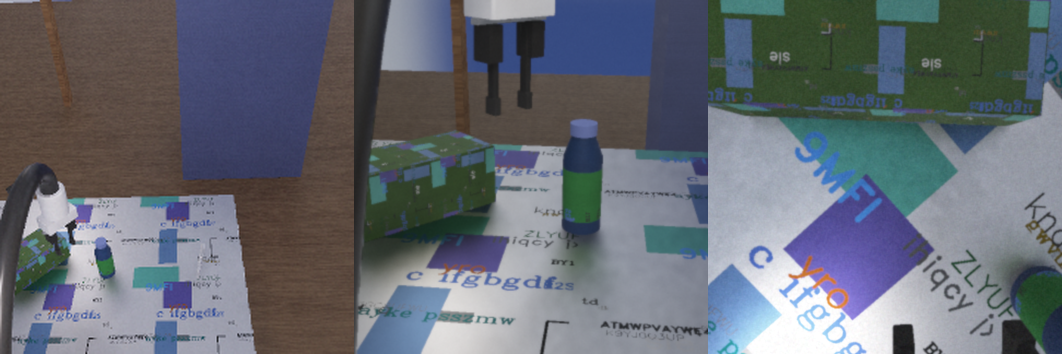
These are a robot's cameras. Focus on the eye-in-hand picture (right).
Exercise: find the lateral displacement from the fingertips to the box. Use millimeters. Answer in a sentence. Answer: The lateral offset of the box from the gripper fingertips is 36 mm to the left.
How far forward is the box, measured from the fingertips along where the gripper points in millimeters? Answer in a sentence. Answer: The along-axis distance from the fingertips to the box works out to 74 mm.
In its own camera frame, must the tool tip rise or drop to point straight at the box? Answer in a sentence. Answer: To line up on the box, the camera view shows the gripper should go up.
